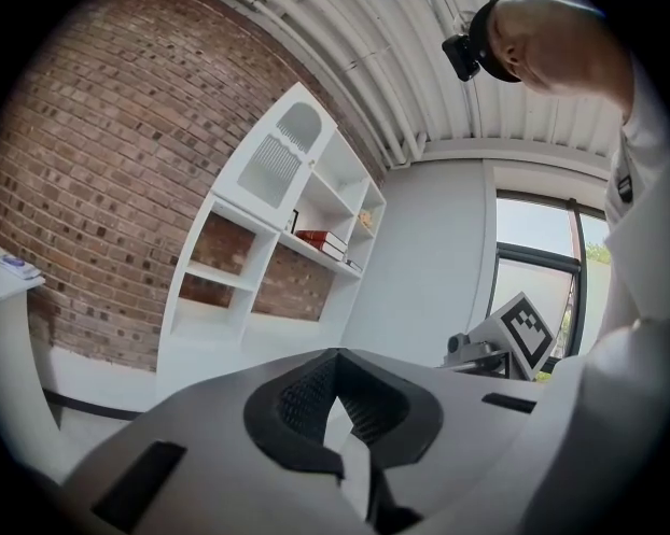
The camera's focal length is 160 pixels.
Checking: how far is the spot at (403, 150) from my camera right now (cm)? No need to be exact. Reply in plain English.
From the viewpoint of this photo, the spot at (403, 150) is 139cm away.
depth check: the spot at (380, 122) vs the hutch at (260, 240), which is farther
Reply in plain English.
In terms of distance to the camera, between the spot at (380, 122) and the hutch at (260, 240) the larger belongs to the spot at (380, 122).
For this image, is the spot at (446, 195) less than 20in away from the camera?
no
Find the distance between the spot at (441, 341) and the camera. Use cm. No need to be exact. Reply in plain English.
The distance from the camera to the spot at (441, 341) is 96cm.
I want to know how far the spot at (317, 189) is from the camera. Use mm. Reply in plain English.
The range from the camera to the spot at (317, 189) is 815mm.
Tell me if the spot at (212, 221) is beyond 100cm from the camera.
no
